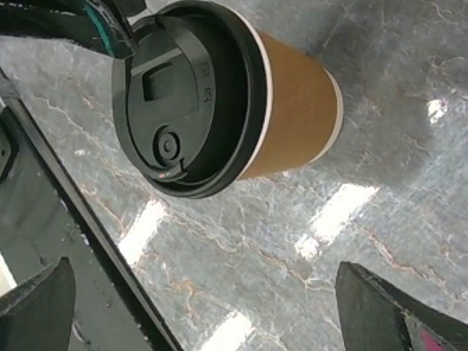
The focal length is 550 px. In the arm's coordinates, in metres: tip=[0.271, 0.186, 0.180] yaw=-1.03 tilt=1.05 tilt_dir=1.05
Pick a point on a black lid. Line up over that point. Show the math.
Black lid: pixel (191, 92)
Going straight down, the gripper lands at: (422, 238)
Gap right in the picture: about -0.056 m
Gap up in the picture: about 0.066 m
Picture right, in the arm's axes = (cos(yaw), sin(yaw)) = (cos(-1.03), sin(-1.03)) = (0.515, -0.857)
Picture up, in the arm's axes = (-sin(yaw), cos(yaw)) = (0.857, 0.515)
Move = gap right * picture right + gap up * picture up = -0.056 * (0.515, -0.857) + 0.066 * (0.857, 0.515) = (0.028, 0.082) m
Target = tip + move = (0.271, 0.186) + (0.028, 0.082) = (0.299, 0.268) m
Distance to move = sqrt(0.028^2 + 0.082^2) = 0.087 m
Already lined up (within 0.02 m)? 0.087 >= 0.02, so no
